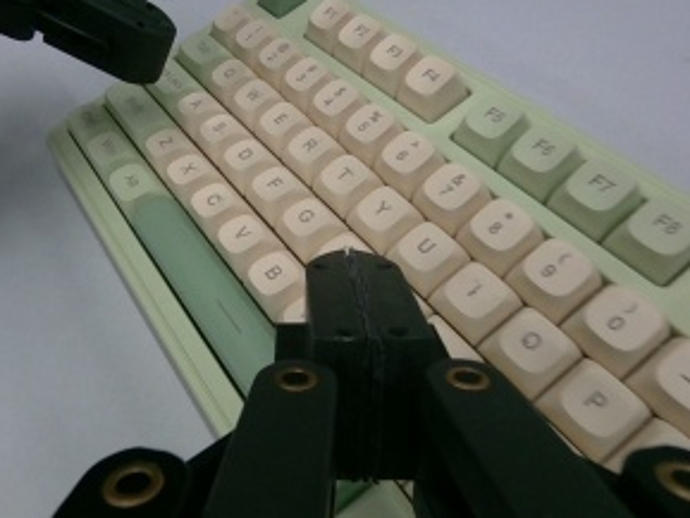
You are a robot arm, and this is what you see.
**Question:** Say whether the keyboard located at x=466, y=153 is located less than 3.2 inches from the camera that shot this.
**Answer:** no

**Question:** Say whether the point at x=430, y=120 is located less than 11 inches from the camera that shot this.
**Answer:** yes

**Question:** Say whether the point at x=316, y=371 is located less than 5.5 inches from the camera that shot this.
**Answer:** yes

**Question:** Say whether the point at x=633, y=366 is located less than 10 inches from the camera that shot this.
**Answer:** yes

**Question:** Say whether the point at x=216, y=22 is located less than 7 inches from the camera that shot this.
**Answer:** no

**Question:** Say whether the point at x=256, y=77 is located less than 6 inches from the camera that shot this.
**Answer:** no

